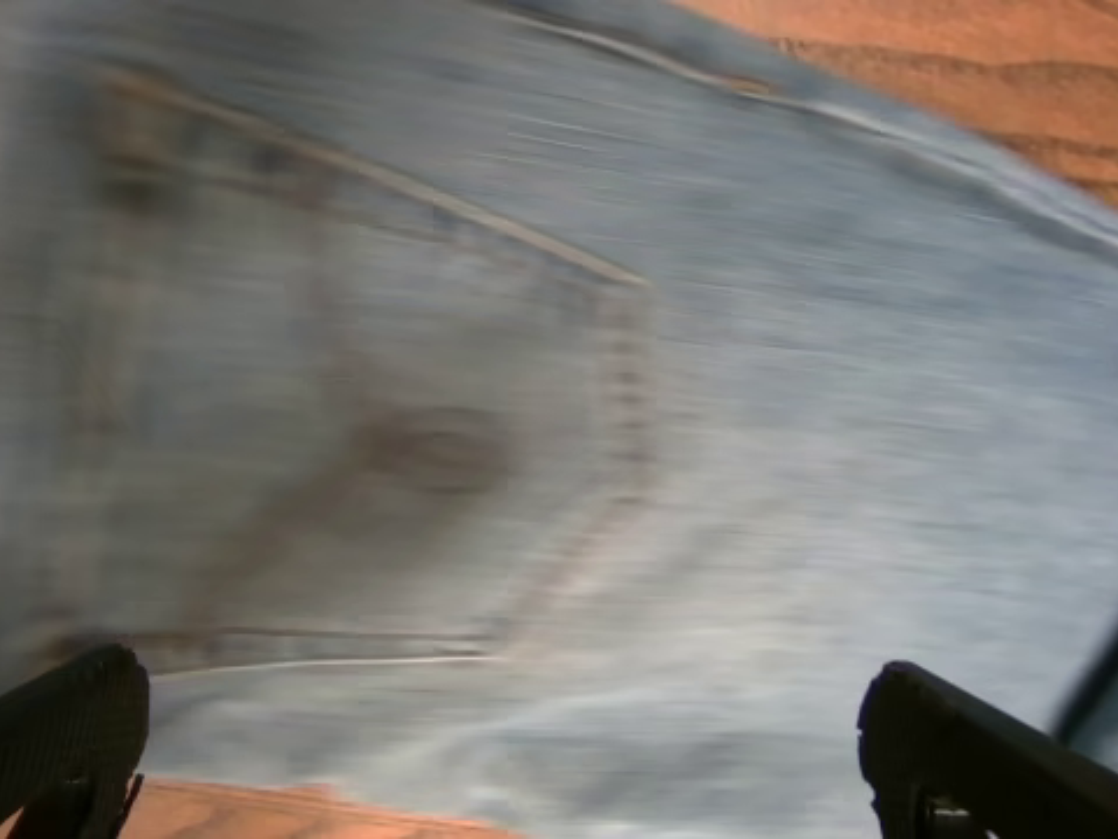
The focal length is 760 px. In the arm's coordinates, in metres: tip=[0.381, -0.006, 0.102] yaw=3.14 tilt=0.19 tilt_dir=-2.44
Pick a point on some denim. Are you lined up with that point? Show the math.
Denim: at (464, 362)
Spot straight below the gripper: (447, 411)
Offset right in the image ≈ 0.005 m
Offset up in the image ≈ 0.014 m
Image right, in the arm's axes = (cos(yaw), sin(yaw)) = (cos(3.14), sin(3.14)) = (-1.000, 0.002)
Image up, in the arm's axes = (-sin(yaw), cos(yaw)) = (-0.002, -1.000)
Move = offset right × image right + offset up × image up = 0.005 × (-1.000, 0.002) + 0.014 × (-0.002, -1.000) = (-0.005, -0.014) m
Goal = tip + move = (0.381, -0.006) + (-0.005, -0.014) = (0.376, -0.020) m
Length of the move = √((-0.005)² + (-0.014)²) = 0.015 m
Lined up (within 0.02 m)? 0.015 < 0.02, so yes
